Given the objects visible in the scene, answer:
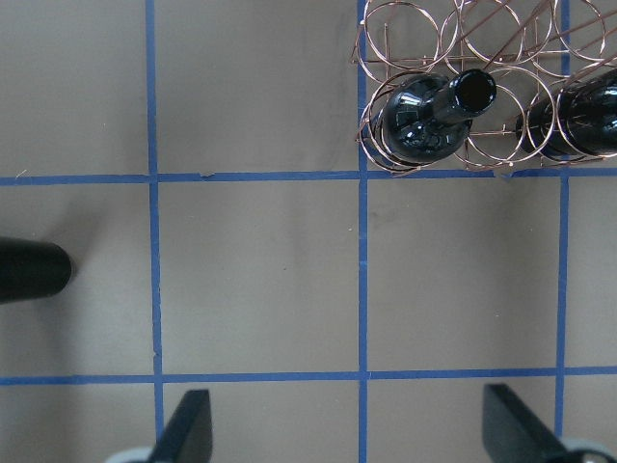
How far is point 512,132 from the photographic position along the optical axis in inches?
20.37

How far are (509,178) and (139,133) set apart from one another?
43.7cm

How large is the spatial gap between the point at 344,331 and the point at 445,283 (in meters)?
0.134

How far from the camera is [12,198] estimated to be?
521 mm

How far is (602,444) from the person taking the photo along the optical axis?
1.791ft

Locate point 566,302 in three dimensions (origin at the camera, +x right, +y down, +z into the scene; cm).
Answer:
(30.3, 8.9, 53.5)

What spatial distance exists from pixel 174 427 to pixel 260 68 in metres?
0.463

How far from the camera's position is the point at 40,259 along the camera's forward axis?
0.467 metres

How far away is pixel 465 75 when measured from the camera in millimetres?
265

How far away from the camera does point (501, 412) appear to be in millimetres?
130

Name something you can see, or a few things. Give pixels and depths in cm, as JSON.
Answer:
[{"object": "basket", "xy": [463, 40], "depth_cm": 51.5}]

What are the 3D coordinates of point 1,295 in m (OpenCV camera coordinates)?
(-0.285, 0.061, 0.403)

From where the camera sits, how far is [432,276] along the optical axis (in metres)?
0.531

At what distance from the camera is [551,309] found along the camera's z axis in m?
0.535

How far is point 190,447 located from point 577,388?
0.567 m
